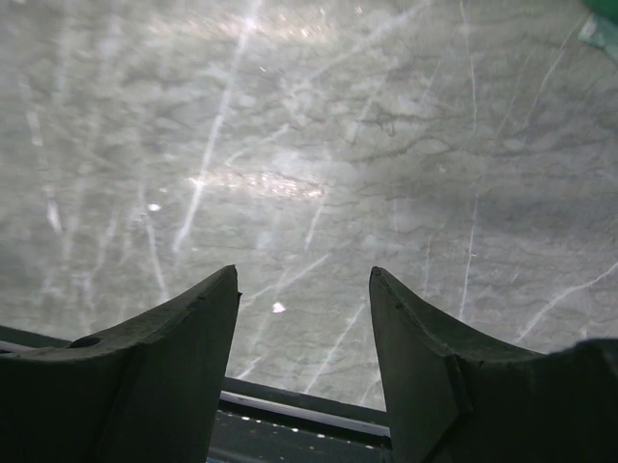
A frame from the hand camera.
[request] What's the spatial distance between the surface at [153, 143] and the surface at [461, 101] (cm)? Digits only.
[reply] 18.0
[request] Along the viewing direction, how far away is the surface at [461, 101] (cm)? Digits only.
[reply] 18.7
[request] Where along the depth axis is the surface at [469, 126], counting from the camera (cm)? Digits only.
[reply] 19.0
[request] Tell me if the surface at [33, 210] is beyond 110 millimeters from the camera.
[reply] Yes
